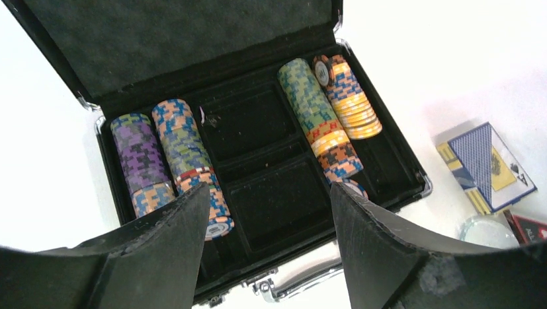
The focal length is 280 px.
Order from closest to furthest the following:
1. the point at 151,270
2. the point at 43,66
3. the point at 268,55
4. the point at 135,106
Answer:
the point at 151,270 < the point at 135,106 < the point at 268,55 < the point at 43,66

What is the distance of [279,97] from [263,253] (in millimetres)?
173

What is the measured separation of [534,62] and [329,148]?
1.143 feet

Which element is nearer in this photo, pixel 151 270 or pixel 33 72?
pixel 151 270

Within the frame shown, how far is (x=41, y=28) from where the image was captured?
24.1 centimetres

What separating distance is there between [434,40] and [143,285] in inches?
17.98

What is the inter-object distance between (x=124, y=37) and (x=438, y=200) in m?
0.377

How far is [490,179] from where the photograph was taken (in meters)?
0.315

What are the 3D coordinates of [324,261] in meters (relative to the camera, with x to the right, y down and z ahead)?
(0.053, 0.113, 0.297)

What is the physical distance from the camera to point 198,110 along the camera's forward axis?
1.029 ft

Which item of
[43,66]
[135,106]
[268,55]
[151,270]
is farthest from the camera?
[43,66]

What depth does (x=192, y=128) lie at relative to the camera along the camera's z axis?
0.292m

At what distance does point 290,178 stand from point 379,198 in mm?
96

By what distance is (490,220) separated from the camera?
0.319 metres

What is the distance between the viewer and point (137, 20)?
10.50 inches

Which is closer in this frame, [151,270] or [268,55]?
[151,270]

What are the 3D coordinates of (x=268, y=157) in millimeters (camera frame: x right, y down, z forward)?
(-6, 3, 317)

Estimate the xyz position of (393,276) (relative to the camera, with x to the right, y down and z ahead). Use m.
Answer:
(0.031, 0.032, 0.074)

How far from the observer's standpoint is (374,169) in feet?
1.064

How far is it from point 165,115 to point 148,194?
8.0 centimetres

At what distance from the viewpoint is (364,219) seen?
0.097 meters

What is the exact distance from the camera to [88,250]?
6.1cm
